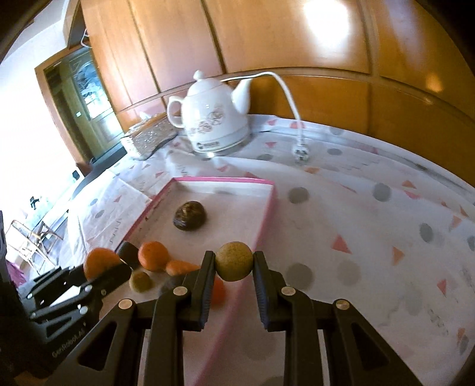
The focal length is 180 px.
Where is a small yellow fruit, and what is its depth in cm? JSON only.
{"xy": [234, 260], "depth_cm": 10.7}
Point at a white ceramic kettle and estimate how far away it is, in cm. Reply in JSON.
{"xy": [213, 118], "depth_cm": 33.8}
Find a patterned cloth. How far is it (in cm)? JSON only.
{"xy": [371, 225], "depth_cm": 18.7}
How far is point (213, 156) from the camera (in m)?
0.398
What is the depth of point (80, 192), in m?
0.526
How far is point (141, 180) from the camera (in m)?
0.428
